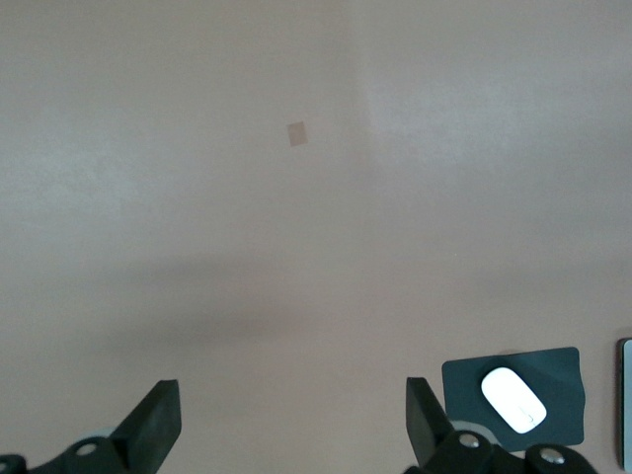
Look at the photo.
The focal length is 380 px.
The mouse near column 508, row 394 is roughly 2.3 inches across.
